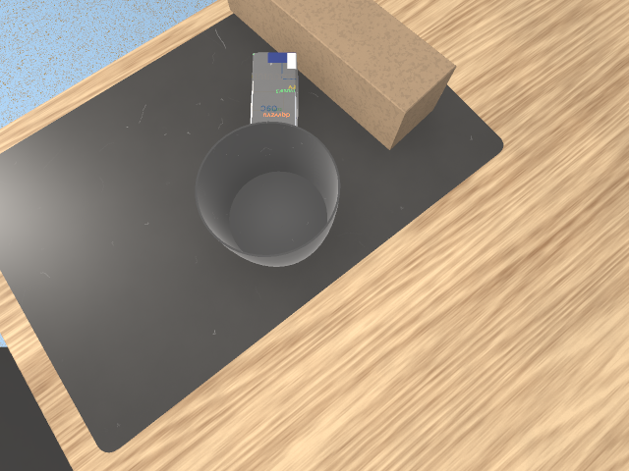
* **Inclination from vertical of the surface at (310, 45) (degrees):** 0
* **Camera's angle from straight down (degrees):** 14
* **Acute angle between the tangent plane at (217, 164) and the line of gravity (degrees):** 2
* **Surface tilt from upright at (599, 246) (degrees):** 90
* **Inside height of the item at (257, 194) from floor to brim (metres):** 0.07
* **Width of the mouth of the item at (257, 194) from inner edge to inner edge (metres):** 0.09
